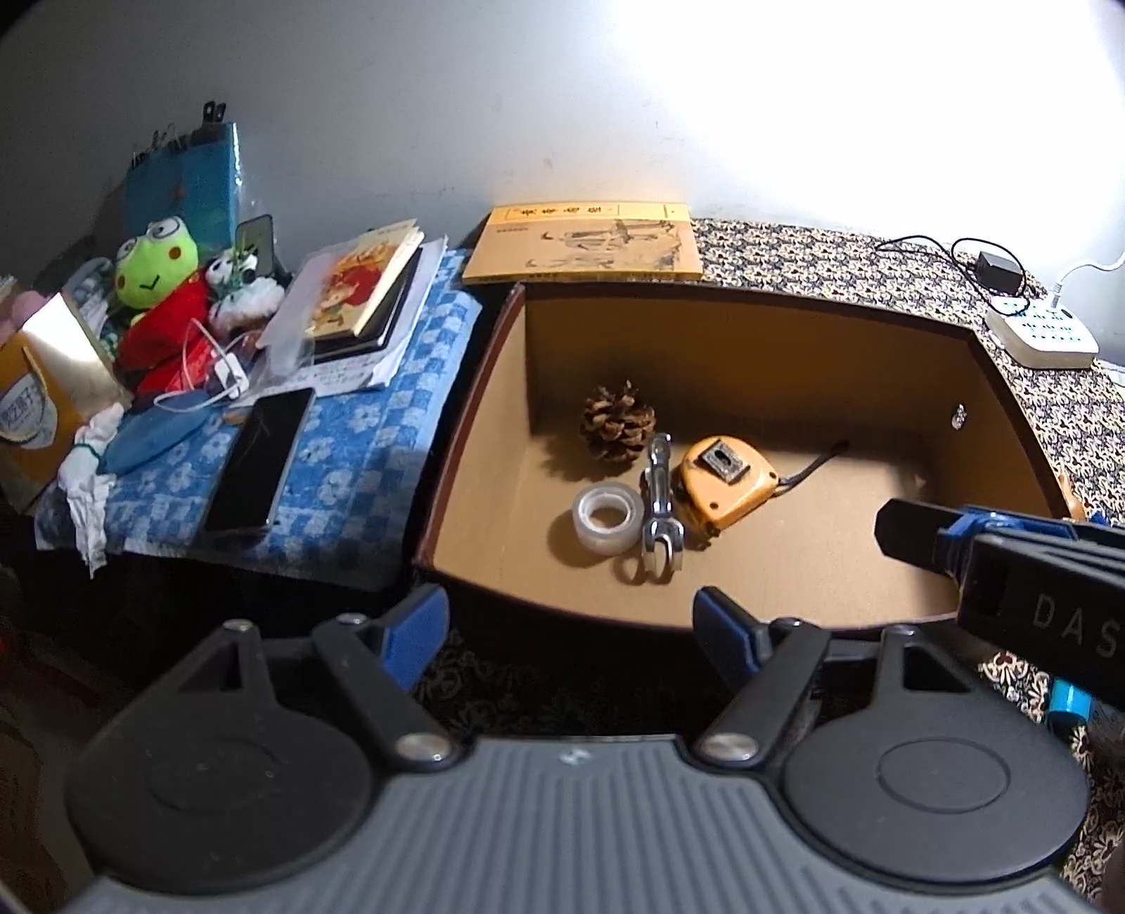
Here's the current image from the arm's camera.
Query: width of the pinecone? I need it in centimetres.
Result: 4.6 cm
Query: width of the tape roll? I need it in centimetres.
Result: 4.0 cm
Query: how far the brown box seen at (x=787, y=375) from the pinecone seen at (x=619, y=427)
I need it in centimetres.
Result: 12.1 cm
